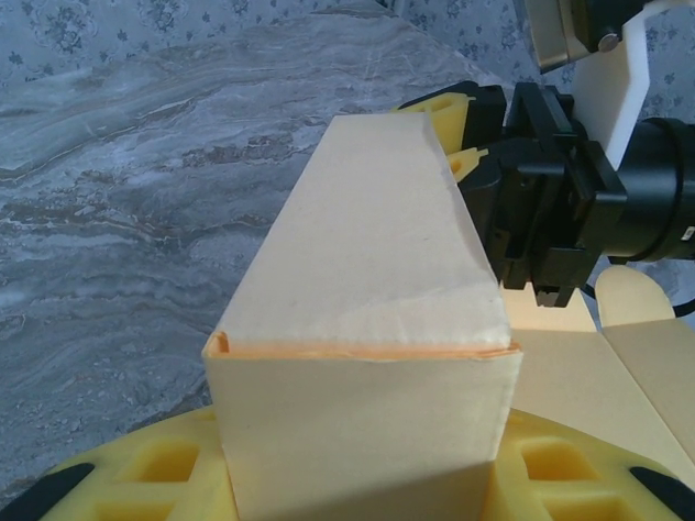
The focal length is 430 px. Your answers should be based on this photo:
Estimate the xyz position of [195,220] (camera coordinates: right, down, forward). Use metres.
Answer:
(-0.137, -0.036, 0.389)

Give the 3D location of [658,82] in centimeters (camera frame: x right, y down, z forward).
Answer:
(41.9, -24.0, 57.0)

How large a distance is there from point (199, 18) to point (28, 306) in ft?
1.439

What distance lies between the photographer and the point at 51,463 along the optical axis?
0.259 meters

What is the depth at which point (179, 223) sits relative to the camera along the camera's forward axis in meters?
0.384

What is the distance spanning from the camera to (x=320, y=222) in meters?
0.077

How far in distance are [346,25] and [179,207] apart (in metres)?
0.447

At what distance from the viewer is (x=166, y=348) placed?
314mm

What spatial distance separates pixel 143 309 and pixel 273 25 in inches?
19.29

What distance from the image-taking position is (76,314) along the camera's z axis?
0.318m

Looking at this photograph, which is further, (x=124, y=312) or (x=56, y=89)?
(x=56, y=89)

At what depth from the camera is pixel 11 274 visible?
1.076 feet

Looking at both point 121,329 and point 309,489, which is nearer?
point 309,489

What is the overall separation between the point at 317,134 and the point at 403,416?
471 mm

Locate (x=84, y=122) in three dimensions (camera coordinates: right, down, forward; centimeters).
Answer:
(-26.9, -14.1, 44.0)

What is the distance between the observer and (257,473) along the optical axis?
6.2 centimetres

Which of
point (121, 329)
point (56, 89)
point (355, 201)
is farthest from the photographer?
point (56, 89)

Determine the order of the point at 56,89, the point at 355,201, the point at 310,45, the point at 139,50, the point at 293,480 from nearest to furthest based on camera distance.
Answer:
1. the point at 293,480
2. the point at 355,201
3. the point at 56,89
4. the point at 139,50
5. the point at 310,45

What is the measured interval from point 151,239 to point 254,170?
12.6cm

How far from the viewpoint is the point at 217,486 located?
5.9 centimetres

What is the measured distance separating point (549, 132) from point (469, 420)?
13.2 cm

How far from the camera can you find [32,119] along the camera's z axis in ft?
1.411
